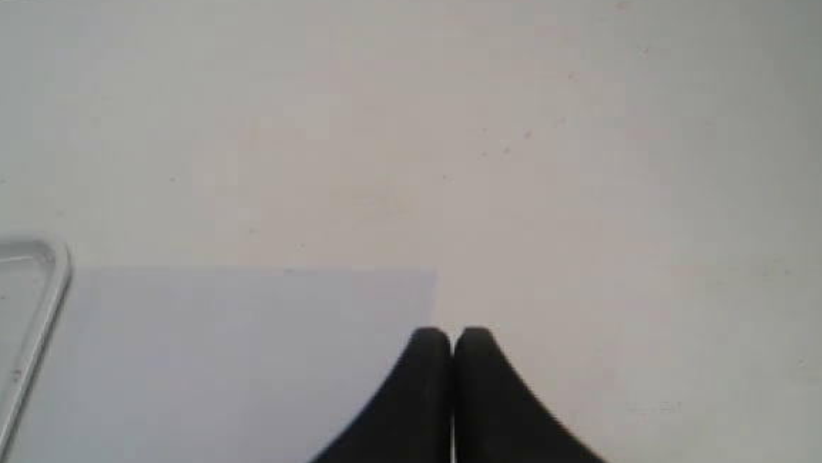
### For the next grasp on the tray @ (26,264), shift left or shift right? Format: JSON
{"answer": "left"}

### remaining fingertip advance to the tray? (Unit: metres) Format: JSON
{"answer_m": 0.236}

